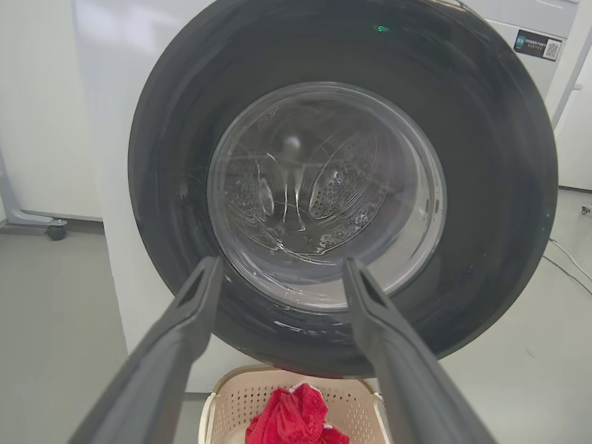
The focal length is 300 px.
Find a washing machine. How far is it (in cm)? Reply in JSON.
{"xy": [324, 133], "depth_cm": 39.3}
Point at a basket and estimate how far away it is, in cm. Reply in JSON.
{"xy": [236, 401], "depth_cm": 51.3}
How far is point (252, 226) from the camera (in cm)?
45.2
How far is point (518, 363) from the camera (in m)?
0.795
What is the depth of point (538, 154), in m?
0.269
